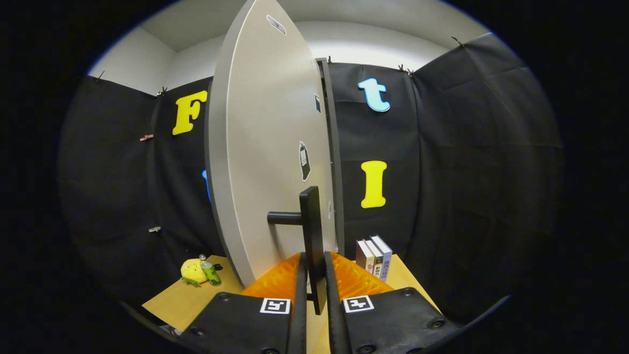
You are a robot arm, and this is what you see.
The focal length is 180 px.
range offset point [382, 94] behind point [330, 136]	18.4 inches
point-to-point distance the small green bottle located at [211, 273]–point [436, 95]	56.6 inches
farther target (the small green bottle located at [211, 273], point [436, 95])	point [436, 95]
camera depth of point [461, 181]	23.4 inches
